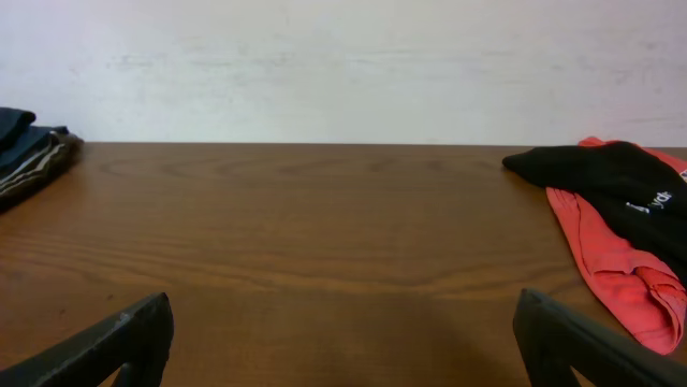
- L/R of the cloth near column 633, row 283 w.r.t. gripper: Right
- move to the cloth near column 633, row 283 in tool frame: Right 0.260 m, down 0.130 m, forward 0.176 m
